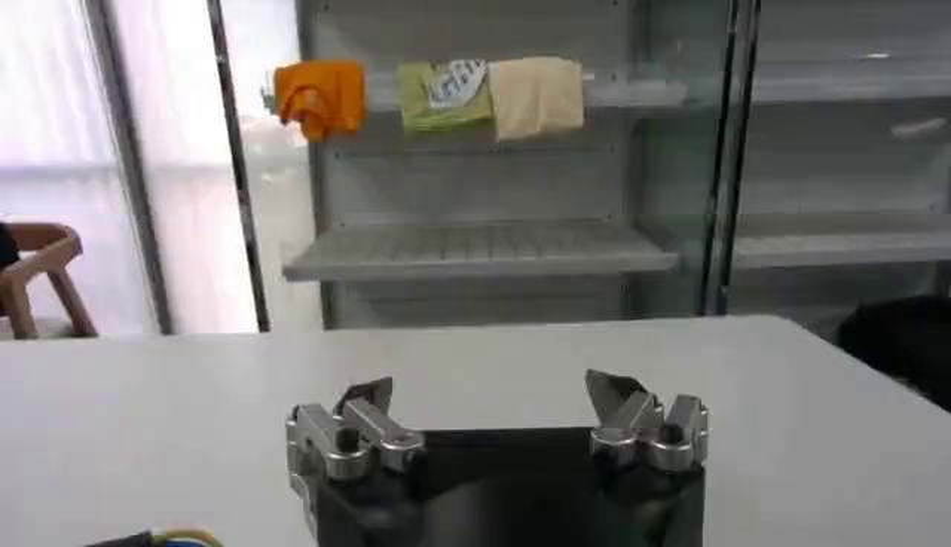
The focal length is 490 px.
the fabric seen at column 537, row 82 width across (cm) = 19
distance camera to the fabric seen at column 537, row 82 (cm) = 101
